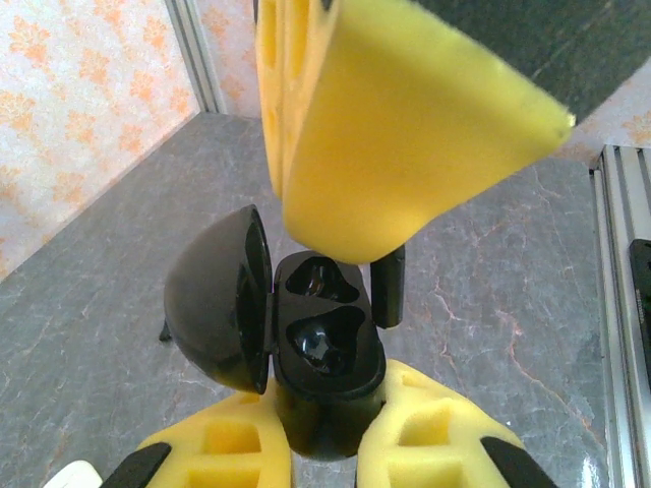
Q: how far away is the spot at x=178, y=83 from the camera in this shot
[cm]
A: 76.7
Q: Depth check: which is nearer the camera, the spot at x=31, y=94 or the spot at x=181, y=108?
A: spot at x=31, y=94
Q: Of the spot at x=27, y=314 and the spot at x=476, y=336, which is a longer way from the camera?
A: spot at x=27, y=314
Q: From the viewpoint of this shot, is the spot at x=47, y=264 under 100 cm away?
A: Yes
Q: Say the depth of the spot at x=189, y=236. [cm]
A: 55.6
